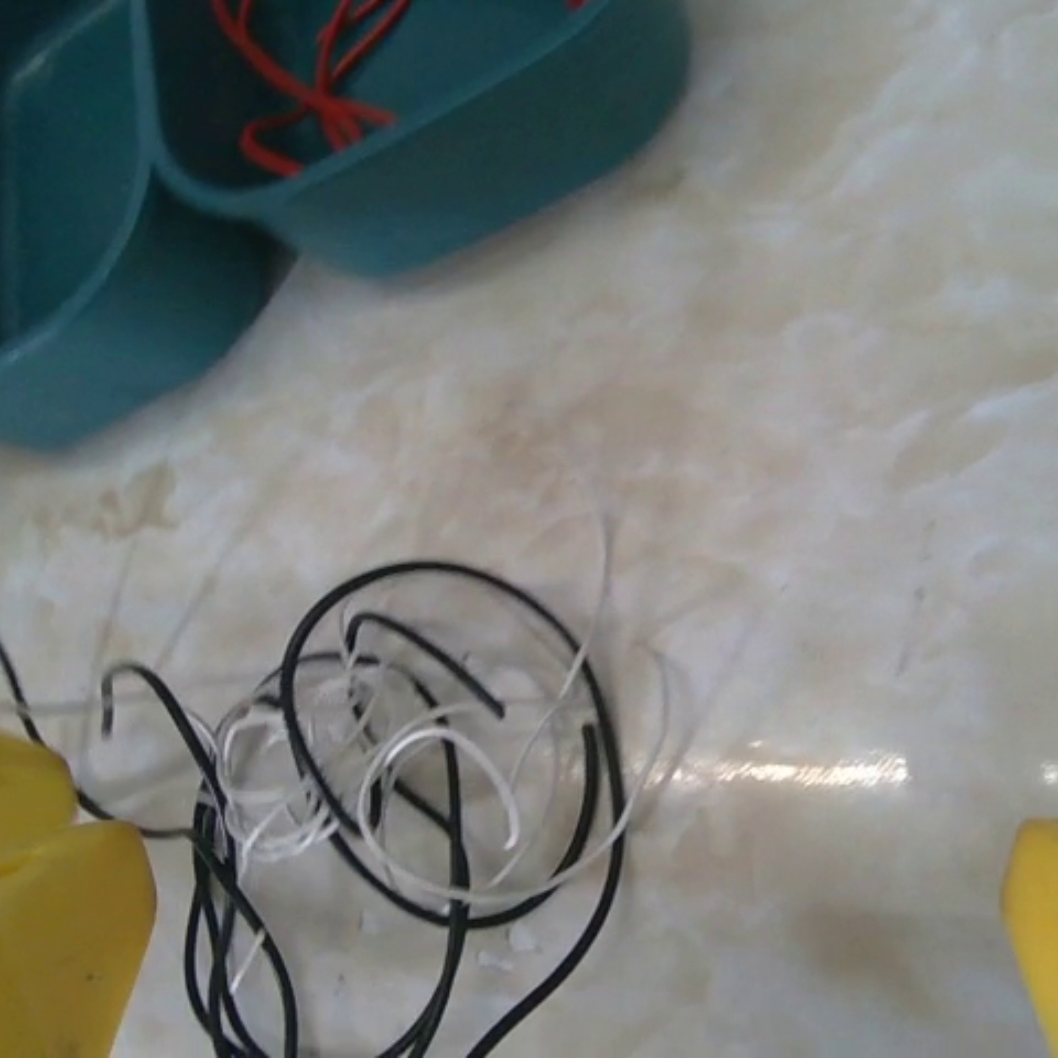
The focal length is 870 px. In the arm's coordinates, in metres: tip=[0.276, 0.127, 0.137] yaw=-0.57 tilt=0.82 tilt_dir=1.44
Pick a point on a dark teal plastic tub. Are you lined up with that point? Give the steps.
Dark teal plastic tub: pixel (516, 98)
Where the gripper would land if it went straight down: (797, 818)
Error right in the image ≈ -0.045 m
Error up in the image ≈ 0.171 m
Image right, in the arm's axes = (cos(yaw), sin(yaw)) = (cos(-0.57), sin(-0.57)) = (0.842, -0.540)
Image up, in the arm's axes = (-sin(yaw), cos(yaw)) = (0.540, 0.842)
Move = error right × image right + error up × image up = -0.045 × (0.842, -0.540) + 0.171 × (0.540, 0.842) = (0.054, 0.168) m
Goal = tip + move = (0.276, 0.127) + (0.054, 0.168) = (0.330, 0.295) m
Distance to move = √(0.054² + 0.168²) = 0.176 m
Lined up (within 0.02 m)? 0.176 ≥ 0.02, so no
